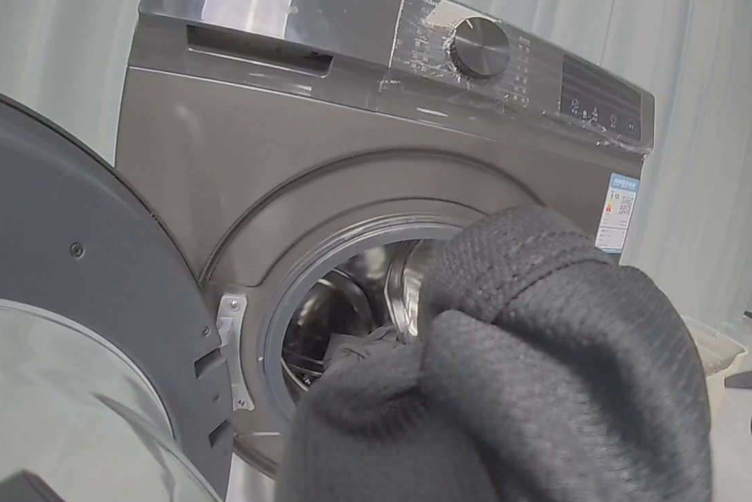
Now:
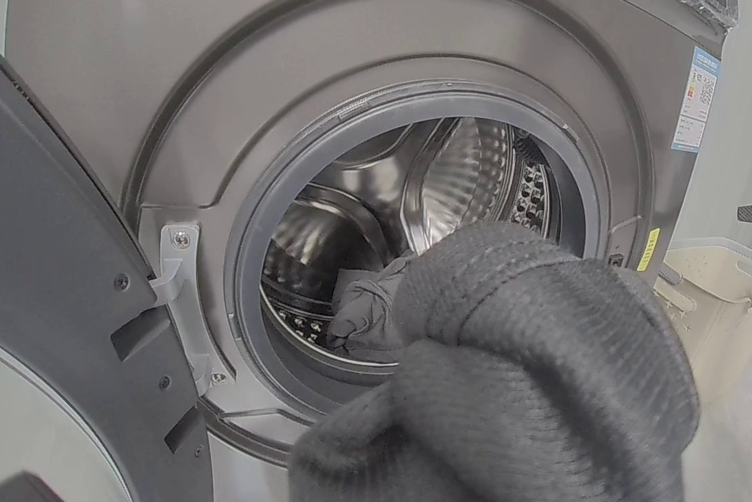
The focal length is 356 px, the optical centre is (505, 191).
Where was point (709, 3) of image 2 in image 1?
[621, 141]
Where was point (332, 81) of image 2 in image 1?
[341, 216]
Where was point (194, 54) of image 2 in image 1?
[257, 196]
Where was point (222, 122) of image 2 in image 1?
[271, 237]
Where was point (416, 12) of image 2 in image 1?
[395, 173]
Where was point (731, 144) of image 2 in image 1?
[698, 227]
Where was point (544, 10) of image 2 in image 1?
[482, 166]
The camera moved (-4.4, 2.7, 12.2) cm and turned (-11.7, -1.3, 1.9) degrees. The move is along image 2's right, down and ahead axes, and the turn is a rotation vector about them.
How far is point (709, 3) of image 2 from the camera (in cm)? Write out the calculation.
Same point in image 1: (621, 141)
Lens distortion: too large to triangulate
Depth by eye ≈ 29.7 cm
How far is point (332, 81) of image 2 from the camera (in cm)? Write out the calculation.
Same point in image 1: (341, 216)
Lens distortion: too large to triangulate
Depth by eye ≈ 18.4 cm
